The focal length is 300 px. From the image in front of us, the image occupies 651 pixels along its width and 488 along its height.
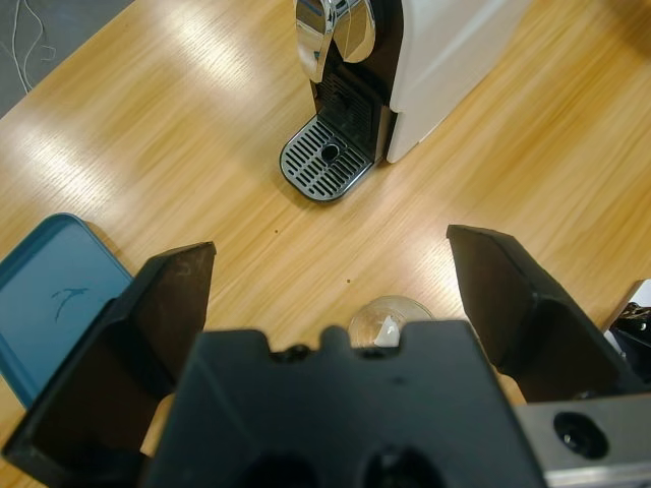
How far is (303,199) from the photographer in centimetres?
34.3

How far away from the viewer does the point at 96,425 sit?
6.4 cm

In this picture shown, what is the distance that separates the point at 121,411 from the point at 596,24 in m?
0.595

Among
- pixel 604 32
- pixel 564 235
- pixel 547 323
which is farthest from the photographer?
pixel 604 32

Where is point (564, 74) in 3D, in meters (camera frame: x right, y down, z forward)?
(0.278, -0.227, 0.355)

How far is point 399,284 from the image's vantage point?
324 millimetres

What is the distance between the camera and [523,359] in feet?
0.273

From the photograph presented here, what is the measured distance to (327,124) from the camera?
327 millimetres

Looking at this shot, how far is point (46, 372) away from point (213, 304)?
19.7 cm

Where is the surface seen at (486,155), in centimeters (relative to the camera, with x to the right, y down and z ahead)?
(17.5, -12.3, 34.2)

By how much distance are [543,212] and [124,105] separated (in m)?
0.512

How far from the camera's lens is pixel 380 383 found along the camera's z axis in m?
0.048

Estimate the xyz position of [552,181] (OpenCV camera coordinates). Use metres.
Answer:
(0.245, -0.091, 0.334)

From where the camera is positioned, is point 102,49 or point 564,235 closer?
point 564,235

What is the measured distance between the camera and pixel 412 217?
1.098 ft

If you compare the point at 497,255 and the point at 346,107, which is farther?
the point at 346,107

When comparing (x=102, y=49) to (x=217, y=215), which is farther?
(x=102, y=49)

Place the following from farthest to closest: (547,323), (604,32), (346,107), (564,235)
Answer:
(604,32) > (564,235) > (346,107) > (547,323)

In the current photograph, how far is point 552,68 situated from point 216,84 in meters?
0.410

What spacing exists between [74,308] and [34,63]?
70.46 inches

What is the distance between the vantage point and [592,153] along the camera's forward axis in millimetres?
337

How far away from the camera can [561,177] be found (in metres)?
0.334

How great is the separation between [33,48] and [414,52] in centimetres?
208.1
